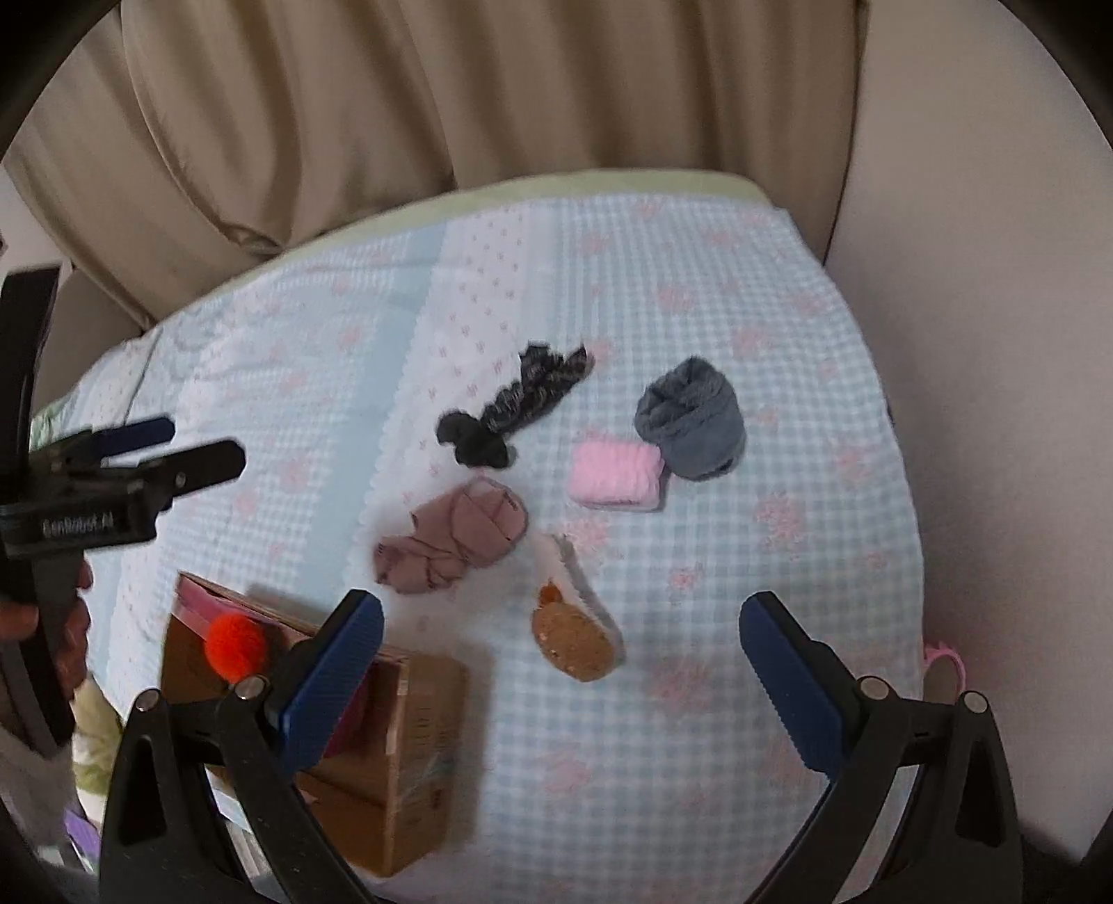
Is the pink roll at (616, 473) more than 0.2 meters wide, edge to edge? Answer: no
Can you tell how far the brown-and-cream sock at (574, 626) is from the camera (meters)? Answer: 0.274 meters
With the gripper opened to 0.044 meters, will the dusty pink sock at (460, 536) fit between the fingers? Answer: no
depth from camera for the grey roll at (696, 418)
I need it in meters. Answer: 0.308 meters
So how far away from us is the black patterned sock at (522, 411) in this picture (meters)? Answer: 0.385 meters
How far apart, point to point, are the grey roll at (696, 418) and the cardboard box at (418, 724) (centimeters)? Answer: 29.1 centimeters
